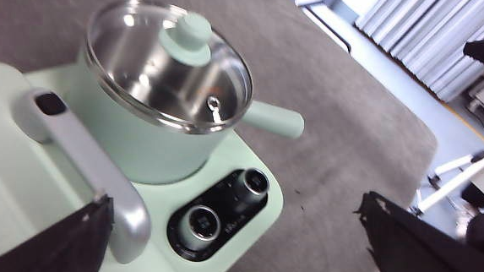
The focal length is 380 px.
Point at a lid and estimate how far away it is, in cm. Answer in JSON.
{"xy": [158, 57], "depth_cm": 33.1}
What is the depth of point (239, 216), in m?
0.38
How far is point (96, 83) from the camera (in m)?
0.29
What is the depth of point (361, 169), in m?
0.64
